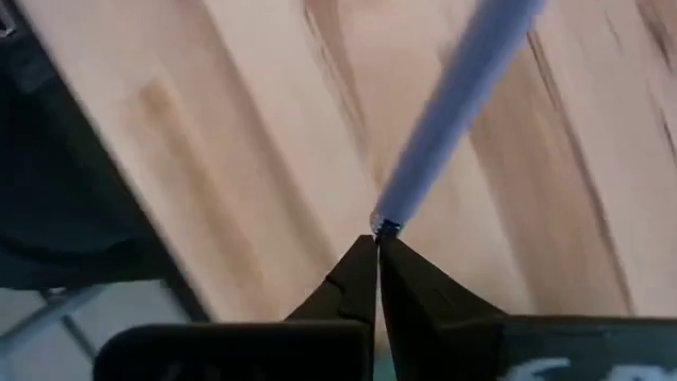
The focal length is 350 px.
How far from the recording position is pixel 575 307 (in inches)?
6.83

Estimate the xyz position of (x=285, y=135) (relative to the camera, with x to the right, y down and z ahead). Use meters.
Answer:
(-0.027, -0.028, 0.176)

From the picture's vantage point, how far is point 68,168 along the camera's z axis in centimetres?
20.9

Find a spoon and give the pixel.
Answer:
[456,105]

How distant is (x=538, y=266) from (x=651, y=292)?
53 mm

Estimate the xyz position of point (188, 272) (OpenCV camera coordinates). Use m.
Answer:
(-0.093, 0.051, 0.216)

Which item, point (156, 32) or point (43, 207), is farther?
point (43, 207)

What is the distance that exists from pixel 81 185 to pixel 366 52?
18.6 cm

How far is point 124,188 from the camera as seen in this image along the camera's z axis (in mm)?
205

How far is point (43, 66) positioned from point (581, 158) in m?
0.28

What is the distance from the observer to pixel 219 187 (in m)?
0.19

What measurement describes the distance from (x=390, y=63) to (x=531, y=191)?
89mm

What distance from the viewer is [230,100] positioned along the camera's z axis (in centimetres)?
17.6

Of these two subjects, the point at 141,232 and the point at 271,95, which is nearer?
the point at 271,95

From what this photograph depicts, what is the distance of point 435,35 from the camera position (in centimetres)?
14.8

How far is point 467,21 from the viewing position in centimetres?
14.4

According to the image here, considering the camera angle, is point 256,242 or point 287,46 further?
point 256,242

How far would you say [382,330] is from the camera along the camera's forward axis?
0.634ft
